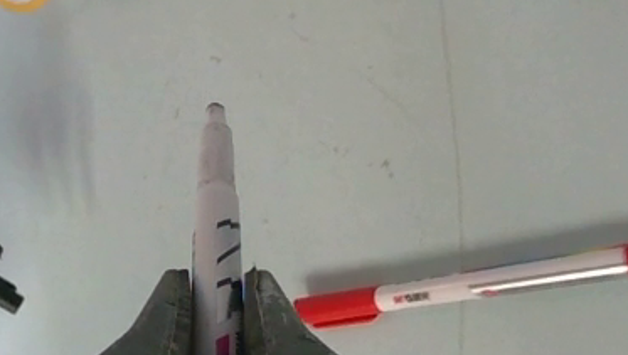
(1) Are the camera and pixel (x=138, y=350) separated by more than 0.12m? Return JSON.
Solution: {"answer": false}
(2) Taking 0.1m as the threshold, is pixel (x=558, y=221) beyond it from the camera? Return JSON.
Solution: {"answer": true}
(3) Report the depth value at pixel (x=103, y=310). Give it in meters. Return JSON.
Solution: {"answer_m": 0.409}
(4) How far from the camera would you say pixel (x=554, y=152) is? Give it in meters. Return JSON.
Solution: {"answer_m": 0.258}
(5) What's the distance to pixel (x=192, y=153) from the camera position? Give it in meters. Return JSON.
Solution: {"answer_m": 0.364}
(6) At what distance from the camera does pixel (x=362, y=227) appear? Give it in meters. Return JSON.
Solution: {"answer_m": 0.303}
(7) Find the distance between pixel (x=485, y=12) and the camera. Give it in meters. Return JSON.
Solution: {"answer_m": 0.272}
